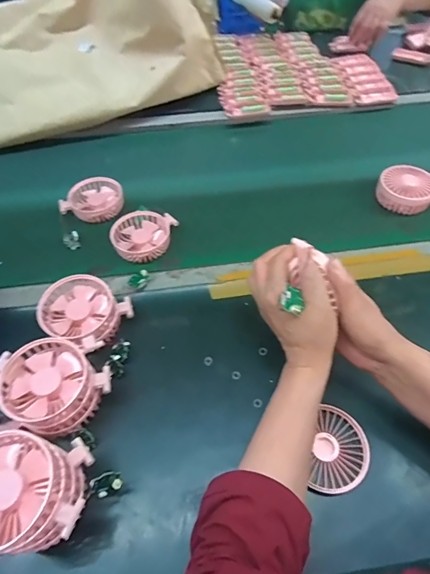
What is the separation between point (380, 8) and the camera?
920 millimetres

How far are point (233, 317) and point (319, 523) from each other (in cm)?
25.0

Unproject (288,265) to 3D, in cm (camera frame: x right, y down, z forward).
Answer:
(7.8, -2.3, 39.9)

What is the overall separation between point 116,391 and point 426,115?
33.17 inches

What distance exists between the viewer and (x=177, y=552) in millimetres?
368

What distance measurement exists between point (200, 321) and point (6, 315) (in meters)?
0.27

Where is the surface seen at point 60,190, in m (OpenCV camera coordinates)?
(-0.288, -0.181, 0.699)

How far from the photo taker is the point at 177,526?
380 millimetres

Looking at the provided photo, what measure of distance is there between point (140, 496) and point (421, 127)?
0.87 m

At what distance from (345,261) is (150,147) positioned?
0.47m

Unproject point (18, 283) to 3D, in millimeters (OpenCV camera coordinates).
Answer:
(-296, -5, 564)

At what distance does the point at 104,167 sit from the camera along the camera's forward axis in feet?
2.40

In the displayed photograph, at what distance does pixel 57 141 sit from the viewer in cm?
79.2

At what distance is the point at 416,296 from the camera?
0.52 m

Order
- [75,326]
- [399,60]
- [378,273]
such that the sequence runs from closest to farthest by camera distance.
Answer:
[75,326], [378,273], [399,60]

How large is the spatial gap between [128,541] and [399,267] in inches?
19.32

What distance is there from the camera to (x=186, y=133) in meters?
0.80

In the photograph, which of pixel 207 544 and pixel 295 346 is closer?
pixel 207 544

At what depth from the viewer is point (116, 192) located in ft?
2.16

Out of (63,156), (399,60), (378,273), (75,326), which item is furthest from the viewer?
(399,60)

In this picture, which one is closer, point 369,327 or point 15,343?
point 369,327

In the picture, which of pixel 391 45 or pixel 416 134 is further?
pixel 391 45

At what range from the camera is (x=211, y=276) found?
21.59 inches
